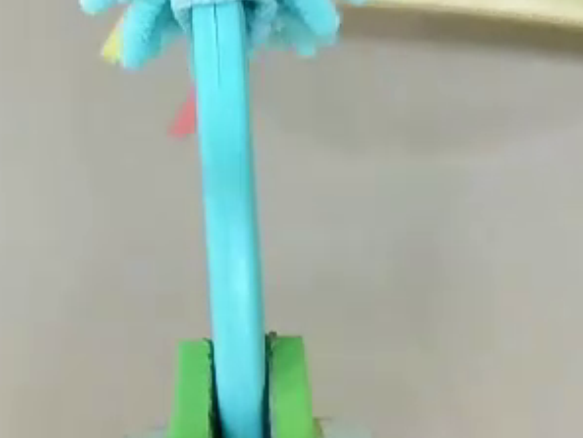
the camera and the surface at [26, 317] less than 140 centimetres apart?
Yes
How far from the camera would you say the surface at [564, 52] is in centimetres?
54 centimetres
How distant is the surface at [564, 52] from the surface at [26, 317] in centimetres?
52 centimetres
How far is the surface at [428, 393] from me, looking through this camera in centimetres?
57 centimetres
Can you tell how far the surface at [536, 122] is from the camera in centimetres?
55 centimetres
